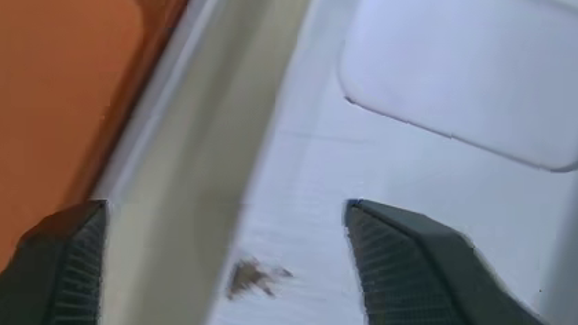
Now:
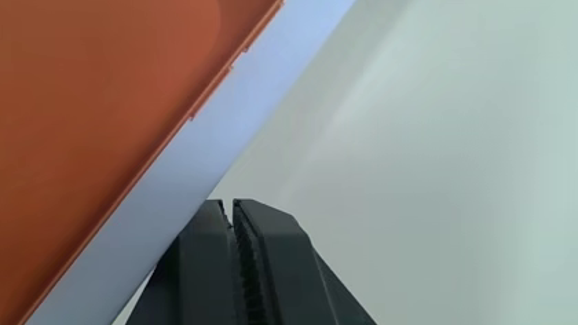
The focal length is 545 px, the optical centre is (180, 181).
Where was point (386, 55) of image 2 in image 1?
out of view
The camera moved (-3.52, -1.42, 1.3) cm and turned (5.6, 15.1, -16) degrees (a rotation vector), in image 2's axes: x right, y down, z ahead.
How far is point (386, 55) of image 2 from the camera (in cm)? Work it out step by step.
Same point in image 1: out of view, so can't triangulate
Depth: about 14.6 cm
